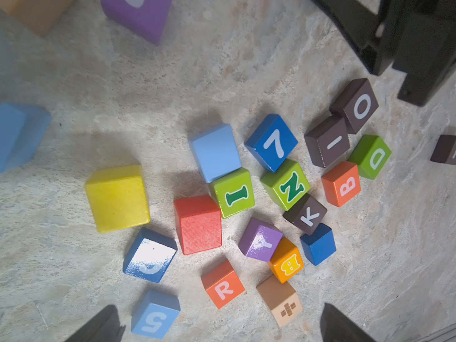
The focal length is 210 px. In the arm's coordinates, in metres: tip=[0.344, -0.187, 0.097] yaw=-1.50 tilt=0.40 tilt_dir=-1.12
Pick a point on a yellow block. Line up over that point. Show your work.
Yellow block: pixel (114, 187)
Spot straight below the gripper: (192, 246)
Gap right in the picture ~ -0.041 m
Gap up in the picture ~ 0.044 m
Picture right, in the arm's axes = (cos(yaw), sin(yaw)) = (cos(-1.50), sin(-1.50)) = (0.071, -0.997)
Picture up, in the arm's axes = (-sin(yaw), cos(yaw)) = (0.997, 0.071)
Move = gap right * picture right + gap up * picture up = -0.041 * (0.071, -0.997) + 0.044 * (0.997, 0.071) = (0.041, 0.044) m
New position = tip + move = (0.344, -0.187) + (0.041, 0.044) = (0.385, -0.143) m
Distance to move = sqrt(0.041**2 + 0.044**2) = 0.060 m
Already lined up (within 0.02 m)? 0.060 >= 0.02, so no
